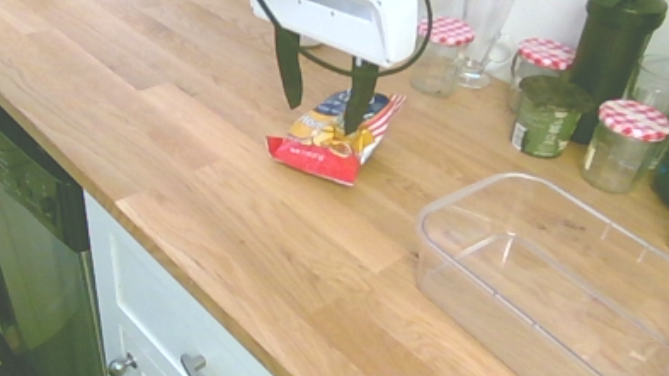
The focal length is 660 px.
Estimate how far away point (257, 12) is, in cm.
71.6
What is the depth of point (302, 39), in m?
0.720
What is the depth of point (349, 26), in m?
0.631
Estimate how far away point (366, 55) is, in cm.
63.2
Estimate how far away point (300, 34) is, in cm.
71.5
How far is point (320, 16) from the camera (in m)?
0.652
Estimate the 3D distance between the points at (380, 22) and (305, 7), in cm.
9.8
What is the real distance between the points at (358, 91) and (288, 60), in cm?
10.1
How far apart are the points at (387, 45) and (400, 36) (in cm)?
1.5
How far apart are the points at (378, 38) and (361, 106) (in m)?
0.096
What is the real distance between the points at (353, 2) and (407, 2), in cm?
5.2
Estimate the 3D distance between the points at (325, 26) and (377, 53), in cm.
6.6
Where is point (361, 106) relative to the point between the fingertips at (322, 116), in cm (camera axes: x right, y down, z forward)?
4.0, -0.4, -4.8
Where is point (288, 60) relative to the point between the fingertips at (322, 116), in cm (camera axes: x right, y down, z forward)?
-3.8, -5.9, -1.7
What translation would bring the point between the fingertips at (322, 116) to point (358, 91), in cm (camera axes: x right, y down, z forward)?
3.5, -1.6, -7.2
